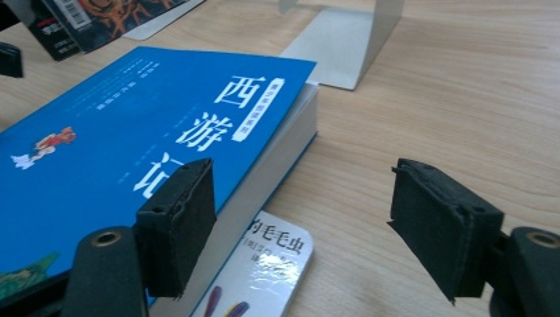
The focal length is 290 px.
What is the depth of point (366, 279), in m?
0.138
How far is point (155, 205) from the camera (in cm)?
6.0
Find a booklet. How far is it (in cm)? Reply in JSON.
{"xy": [260, 274], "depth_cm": 13.6}
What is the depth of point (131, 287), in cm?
4.6
